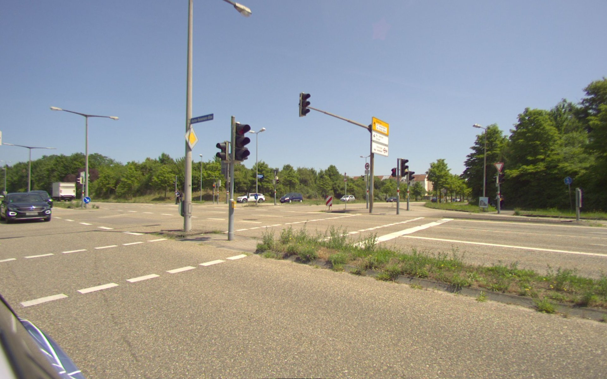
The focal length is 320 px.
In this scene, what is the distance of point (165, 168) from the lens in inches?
2675

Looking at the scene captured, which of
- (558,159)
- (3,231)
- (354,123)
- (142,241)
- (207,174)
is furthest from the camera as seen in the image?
(207,174)

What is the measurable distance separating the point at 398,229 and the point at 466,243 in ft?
12.3

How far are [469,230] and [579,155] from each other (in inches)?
933

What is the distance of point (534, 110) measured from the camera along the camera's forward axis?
30.5 meters

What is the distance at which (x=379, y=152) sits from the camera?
21.7 meters

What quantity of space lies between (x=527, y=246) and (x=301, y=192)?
6988 centimetres

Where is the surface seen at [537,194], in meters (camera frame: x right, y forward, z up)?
(22.70, 30.01, -0.53)

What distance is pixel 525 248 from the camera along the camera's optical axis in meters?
8.15

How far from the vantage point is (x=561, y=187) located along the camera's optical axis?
27.1 metres

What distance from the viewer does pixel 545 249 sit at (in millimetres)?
7962

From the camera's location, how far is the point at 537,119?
3074cm

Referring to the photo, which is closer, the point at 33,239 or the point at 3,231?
the point at 33,239

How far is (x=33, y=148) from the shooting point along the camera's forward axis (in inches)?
2037

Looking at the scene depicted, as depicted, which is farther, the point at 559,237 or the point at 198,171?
the point at 198,171

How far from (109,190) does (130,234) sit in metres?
67.1

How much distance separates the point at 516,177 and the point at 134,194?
6499 centimetres

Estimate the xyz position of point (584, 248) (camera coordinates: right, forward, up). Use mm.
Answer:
(7133, 7879, -1463)

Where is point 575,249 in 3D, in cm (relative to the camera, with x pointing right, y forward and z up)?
(699, 796, -149)

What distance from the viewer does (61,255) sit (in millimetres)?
7660

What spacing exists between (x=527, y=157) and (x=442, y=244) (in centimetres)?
2872

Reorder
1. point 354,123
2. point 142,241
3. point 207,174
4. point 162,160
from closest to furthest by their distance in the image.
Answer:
point 142,241 → point 354,123 → point 207,174 → point 162,160

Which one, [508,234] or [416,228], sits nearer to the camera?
[508,234]
